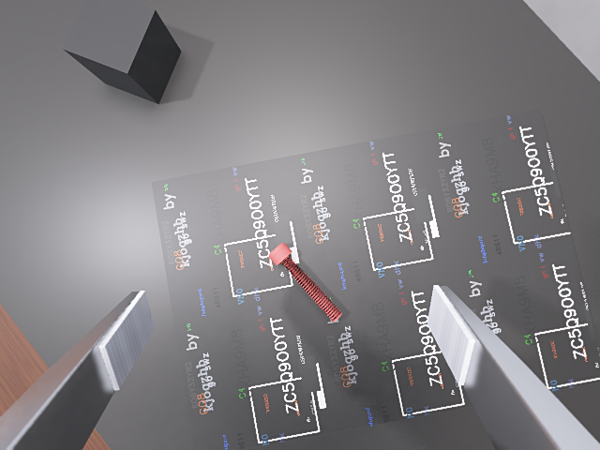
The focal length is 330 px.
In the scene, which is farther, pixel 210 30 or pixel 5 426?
pixel 210 30

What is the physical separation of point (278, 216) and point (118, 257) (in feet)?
0.350

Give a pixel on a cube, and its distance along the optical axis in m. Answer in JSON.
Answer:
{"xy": [124, 46], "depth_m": 0.179}

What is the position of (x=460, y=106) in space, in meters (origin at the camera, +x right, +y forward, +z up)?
(0.104, 0.214, 0.077)

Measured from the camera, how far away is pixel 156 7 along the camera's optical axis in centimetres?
22.1

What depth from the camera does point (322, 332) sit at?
19.6 cm

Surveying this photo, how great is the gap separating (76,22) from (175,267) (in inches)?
5.75

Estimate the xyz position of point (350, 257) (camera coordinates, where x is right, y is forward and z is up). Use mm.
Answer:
(30, 199, -19)

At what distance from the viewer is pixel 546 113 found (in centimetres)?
21.3

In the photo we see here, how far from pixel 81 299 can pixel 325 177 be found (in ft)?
0.566

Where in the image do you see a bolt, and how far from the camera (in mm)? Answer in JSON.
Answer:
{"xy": [305, 280], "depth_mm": 190}

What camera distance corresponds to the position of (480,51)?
21.7 cm

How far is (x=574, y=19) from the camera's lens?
0.496 meters

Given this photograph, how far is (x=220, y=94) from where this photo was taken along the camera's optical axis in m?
0.217

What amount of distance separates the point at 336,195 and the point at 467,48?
0.132 metres

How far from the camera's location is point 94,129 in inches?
8.52

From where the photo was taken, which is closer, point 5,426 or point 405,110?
point 5,426

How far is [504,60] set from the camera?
0.216 meters

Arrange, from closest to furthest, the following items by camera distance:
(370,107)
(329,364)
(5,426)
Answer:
(5,426) → (329,364) → (370,107)
